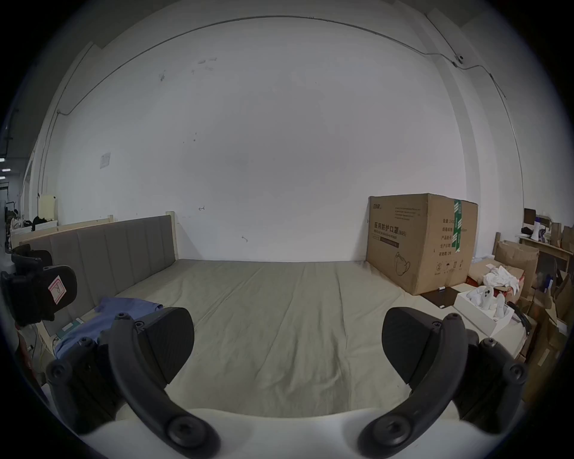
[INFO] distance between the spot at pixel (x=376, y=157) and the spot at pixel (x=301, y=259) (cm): 97
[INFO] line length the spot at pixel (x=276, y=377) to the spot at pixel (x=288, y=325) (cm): 22
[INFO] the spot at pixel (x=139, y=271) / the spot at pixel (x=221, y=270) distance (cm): 52
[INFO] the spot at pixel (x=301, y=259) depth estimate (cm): 122
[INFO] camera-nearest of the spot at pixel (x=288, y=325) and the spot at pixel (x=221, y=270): spot at pixel (x=288, y=325)
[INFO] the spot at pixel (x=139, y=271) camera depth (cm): 72
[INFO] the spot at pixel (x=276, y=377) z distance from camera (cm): 31
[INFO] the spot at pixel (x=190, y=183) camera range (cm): 113
